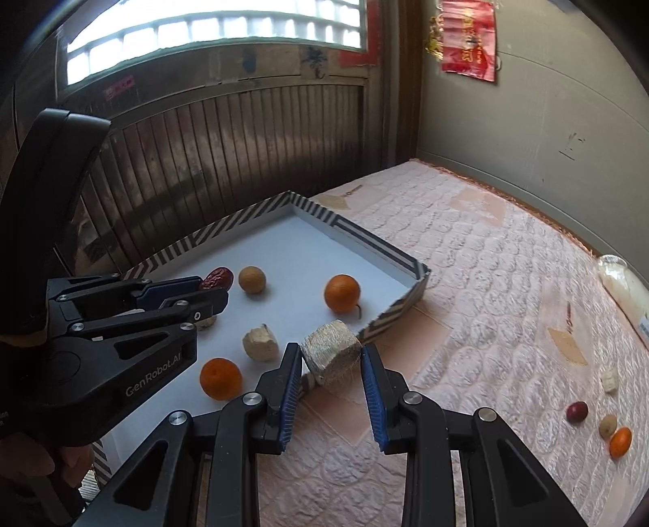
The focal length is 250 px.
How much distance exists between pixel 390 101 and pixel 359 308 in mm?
647

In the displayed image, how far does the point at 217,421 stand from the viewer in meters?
0.068

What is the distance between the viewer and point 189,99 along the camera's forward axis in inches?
9.69

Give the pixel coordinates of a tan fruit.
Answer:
(607, 425)

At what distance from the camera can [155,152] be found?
10.36 inches

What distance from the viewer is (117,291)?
0.117 meters

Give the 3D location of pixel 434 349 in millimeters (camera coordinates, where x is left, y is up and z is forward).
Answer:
(-92, -52, 194)

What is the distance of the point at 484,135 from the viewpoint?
1.649 ft

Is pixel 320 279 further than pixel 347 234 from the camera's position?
No

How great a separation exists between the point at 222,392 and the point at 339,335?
10.1 cm

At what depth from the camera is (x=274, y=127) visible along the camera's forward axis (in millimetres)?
391

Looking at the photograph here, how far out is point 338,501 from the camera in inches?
4.58

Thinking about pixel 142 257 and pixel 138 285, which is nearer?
pixel 138 285

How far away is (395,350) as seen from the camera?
19.6cm

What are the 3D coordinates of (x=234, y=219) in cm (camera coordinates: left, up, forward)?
(11.5, 8.6, 29.3)

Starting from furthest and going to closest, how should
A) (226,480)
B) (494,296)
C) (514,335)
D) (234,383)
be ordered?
(494,296), (514,335), (234,383), (226,480)

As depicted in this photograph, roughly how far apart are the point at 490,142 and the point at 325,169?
48.6 cm

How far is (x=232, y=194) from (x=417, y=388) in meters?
0.417

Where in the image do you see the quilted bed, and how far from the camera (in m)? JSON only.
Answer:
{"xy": [479, 284], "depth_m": 0.245}
